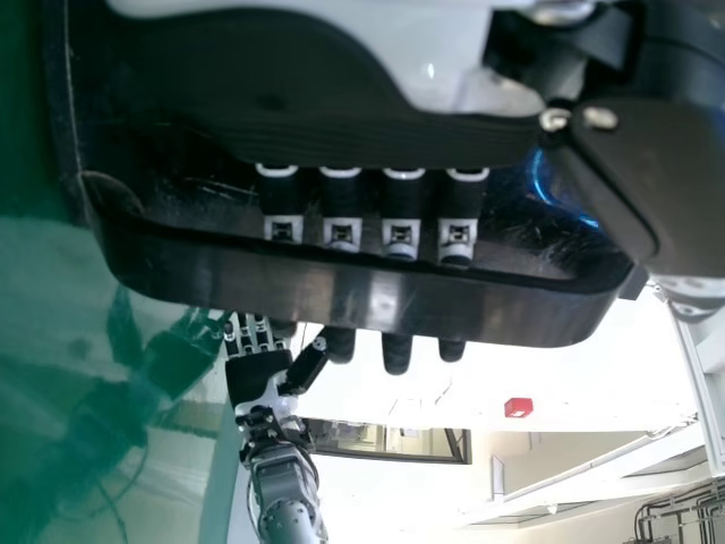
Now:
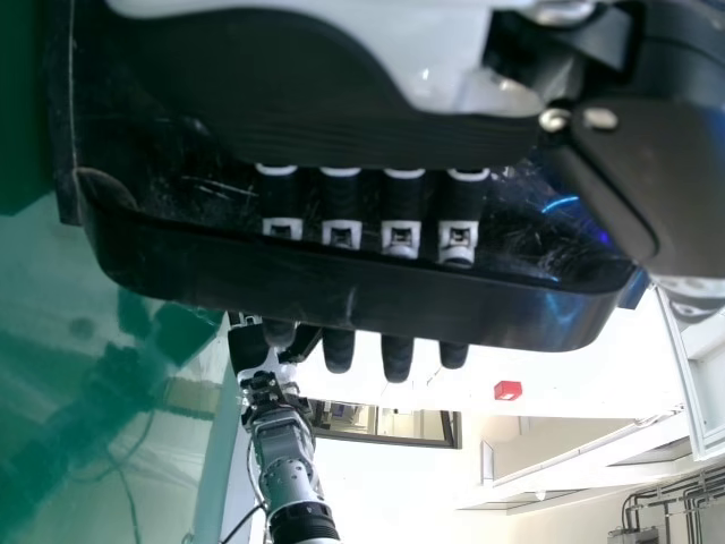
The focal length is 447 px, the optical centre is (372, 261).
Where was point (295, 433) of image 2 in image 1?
[295, 471]
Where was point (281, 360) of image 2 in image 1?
[281, 393]
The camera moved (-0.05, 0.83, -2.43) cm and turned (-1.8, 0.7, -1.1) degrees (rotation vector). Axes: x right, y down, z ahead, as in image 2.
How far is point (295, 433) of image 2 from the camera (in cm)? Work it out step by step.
In image 1: (295, 471)
Lens distortion: too large to triangulate
Estimated depth ≈ 37.7 cm
